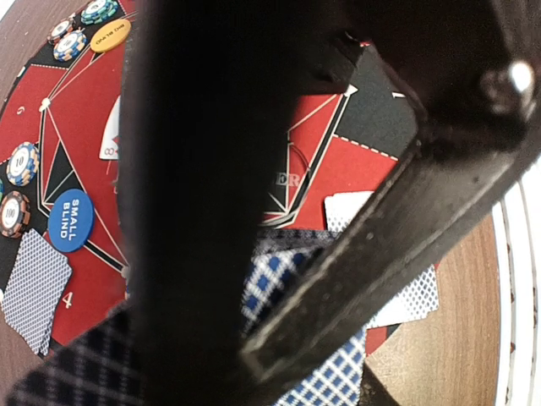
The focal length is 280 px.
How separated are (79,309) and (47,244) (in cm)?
6.0

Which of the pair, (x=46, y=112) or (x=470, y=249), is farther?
(x=46, y=112)

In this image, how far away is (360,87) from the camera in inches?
7.99

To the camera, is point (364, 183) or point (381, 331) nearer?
point (381, 331)

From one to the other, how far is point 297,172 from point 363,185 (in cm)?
4.5

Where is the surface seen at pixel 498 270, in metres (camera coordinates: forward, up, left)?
(0.169, -0.045, -0.168)

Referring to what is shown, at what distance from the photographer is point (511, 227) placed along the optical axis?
177mm

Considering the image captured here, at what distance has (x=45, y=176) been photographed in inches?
7.39

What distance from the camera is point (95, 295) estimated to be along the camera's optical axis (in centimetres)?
16.5

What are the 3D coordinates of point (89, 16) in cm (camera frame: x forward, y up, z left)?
(22.2, 22.1, 21.5)

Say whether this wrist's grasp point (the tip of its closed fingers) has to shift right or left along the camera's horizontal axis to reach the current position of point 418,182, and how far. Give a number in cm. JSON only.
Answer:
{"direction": "right", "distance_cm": 2.0}

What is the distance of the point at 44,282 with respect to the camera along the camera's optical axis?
166 mm

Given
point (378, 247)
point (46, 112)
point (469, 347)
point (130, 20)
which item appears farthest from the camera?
point (130, 20)

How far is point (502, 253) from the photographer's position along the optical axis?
172 mm

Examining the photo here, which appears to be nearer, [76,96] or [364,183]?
[364,183]

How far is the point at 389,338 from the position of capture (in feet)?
0.527

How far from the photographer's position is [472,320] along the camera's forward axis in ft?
0.530

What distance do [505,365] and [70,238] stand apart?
34.6 cm

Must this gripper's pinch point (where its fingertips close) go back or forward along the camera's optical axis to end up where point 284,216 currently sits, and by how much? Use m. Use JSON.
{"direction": "forward", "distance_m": 0.083}

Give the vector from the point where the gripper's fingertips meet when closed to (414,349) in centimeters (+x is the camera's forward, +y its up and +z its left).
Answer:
(6.5, -3.8, -8.9)

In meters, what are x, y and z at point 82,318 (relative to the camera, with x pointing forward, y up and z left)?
(0.161, -0.077, 0.140)

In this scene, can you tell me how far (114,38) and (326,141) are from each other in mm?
239

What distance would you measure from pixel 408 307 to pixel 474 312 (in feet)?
0.197

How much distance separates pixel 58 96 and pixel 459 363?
1.359 ft

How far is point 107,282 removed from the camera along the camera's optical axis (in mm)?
168

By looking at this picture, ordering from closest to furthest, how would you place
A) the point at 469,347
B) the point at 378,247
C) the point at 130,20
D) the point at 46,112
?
1. the point at 378,247
2. the point at 469,347
3. the point at 46,112
4. the point at 130,20

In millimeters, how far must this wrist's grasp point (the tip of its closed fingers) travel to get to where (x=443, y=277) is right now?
136
